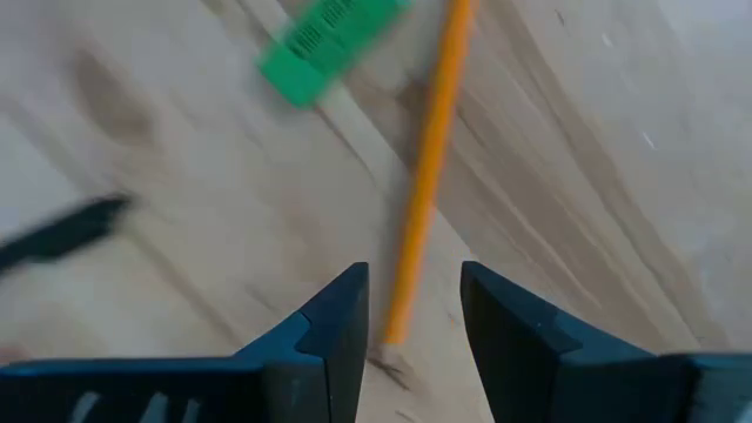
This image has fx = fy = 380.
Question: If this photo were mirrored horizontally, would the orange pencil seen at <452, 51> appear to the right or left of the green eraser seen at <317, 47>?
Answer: left

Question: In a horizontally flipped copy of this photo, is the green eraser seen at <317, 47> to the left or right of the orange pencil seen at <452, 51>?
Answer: right

